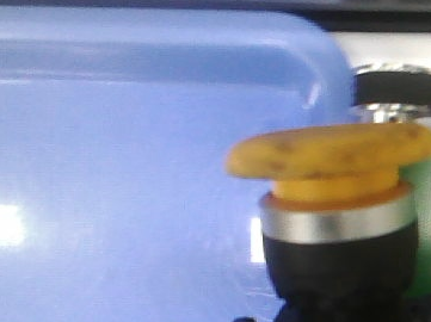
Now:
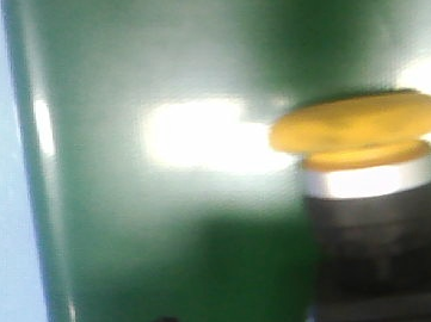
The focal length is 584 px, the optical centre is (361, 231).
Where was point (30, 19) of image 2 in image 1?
hidden
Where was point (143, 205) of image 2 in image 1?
out of view
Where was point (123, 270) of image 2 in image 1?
out of view
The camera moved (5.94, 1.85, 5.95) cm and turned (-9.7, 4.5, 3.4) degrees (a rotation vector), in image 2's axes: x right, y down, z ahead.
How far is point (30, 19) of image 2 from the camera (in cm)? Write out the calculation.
In image 1: hidden, so can't triangulate
Estimated depth ≈ 13.0 cm
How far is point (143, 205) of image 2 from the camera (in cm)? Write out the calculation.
In image 1: out of view, so can't triangulate
Estimated depth ≈ 14.2 cm
